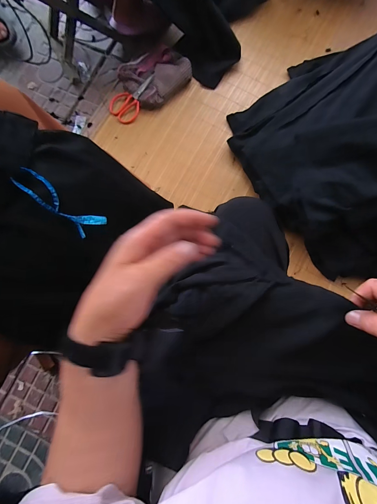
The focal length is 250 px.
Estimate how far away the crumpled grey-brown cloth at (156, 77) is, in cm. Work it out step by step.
Opposite edges: (124, 90), (189, 60)
Real size: about 26.0 cm
Size in pixels = sqrt((189 - 124)^2 + (90 - 60)^2) = 72 px
Distance from the camera = focal length * real size / size in pixels = 250 * 26.0 / 72 = 90.3 cm
